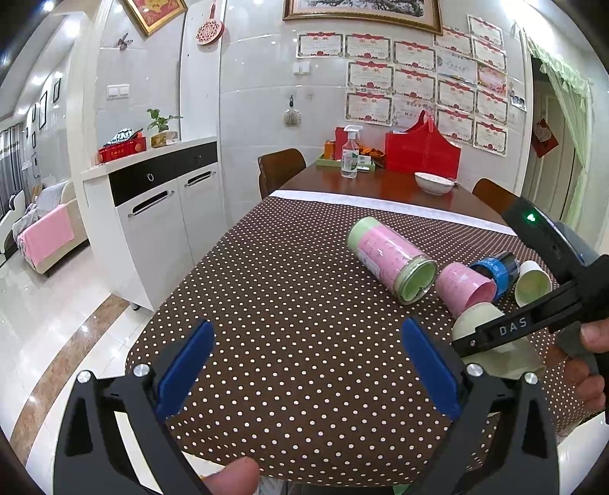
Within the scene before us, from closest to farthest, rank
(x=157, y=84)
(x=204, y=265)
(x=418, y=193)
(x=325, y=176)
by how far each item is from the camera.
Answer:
(x=204, y=265) < (x=418, y=193) < (x=325, y=176) < (x=157, y=84)

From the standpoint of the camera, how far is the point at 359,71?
1.03m

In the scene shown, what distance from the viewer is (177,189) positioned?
1.13 m

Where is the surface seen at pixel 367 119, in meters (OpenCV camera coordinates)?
(0.364, -0.793, 1.178)

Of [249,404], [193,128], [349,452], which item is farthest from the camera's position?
[193,128]

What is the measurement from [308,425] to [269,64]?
5.397ft

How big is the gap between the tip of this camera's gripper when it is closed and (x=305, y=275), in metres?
0.21

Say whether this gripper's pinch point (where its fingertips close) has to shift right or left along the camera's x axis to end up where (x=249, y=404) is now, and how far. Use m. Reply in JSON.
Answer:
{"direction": "left", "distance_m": 0.049}

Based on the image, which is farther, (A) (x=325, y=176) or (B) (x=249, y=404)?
(A) (x=325, y=176)

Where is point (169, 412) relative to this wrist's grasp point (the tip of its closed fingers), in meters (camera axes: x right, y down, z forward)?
(-0.048, 0.021, -0.073)

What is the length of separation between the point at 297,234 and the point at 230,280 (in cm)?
17.2

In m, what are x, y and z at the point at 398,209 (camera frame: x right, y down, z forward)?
(0.250, -0.122, 0.593)

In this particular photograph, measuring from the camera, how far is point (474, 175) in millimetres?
1161

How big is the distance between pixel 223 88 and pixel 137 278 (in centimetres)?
129.8

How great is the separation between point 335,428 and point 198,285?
0.25 m

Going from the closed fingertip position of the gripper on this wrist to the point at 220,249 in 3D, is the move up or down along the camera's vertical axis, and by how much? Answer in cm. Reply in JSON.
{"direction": "up", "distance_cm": 4.4}

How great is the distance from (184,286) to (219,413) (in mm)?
193

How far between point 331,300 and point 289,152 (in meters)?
0.96

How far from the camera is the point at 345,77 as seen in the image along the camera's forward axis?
106.7cm

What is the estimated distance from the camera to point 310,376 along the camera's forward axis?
19.9 cm

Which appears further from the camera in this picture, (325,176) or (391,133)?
(391,133)

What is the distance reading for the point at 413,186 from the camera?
859 millimetres

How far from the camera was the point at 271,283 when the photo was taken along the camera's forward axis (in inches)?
12.53

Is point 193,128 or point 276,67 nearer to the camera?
point 276,67

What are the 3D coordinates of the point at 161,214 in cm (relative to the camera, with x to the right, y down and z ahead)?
(-74.7, -20.7, 103.7)

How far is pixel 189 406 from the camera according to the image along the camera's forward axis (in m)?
0.16

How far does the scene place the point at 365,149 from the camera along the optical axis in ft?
3.82
